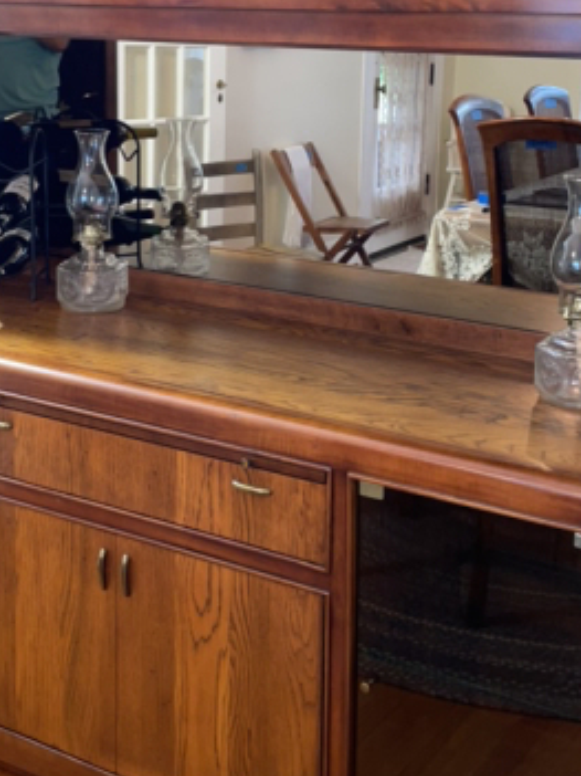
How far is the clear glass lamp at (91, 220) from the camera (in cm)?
258.8
